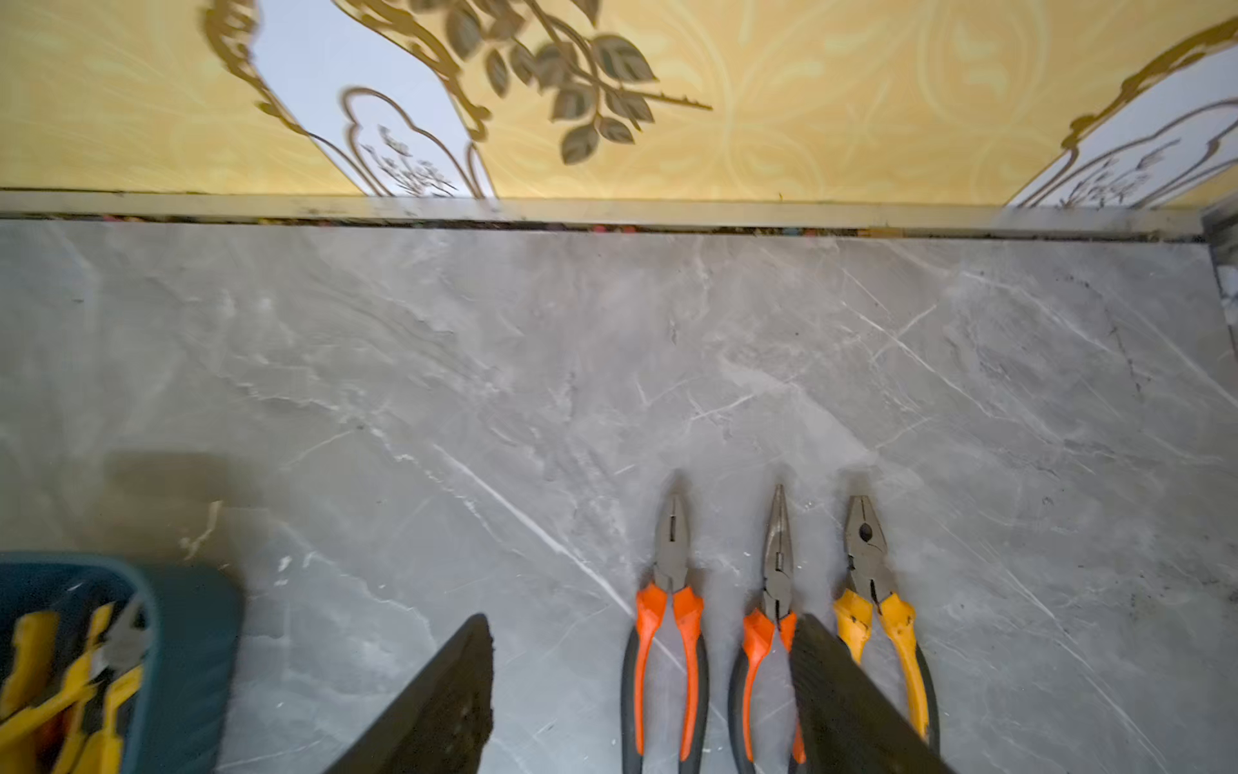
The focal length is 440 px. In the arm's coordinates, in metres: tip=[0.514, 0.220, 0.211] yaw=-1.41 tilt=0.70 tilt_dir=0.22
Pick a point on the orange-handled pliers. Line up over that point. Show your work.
Orange-handled pliers: at (668, 584)
Going straight down, the gripper lands at: (649, 546)
Gap right in the image ≈ 0.013 m
Gap up in the image ≈ -0.021 m
Image right, in the arm's axes = (cos(yaw), sin(yaw)) = (cos(-1.41), sin(-1.41)) = (0.160, -0.987)
Image up, in the arm's axes = (-sin(yaw), cos(yaw)) = (0.987, 0.160)
Move = gap right × image right + gap up × image up = 0.013 × (0.160, -0.987) + (-0.021) × (0.987, 0.160) = (-0.019, -0.016) m
Target = tip + move = (0.514, 0.220) + (-0.019, -0.016) = (0.495, 0.204) m
Length of the move = √((-0.019)² + (-0.016)²) = 0.025 m
Lined up already (within 0.02 m)? 0.025 ≥ 0.02, so no
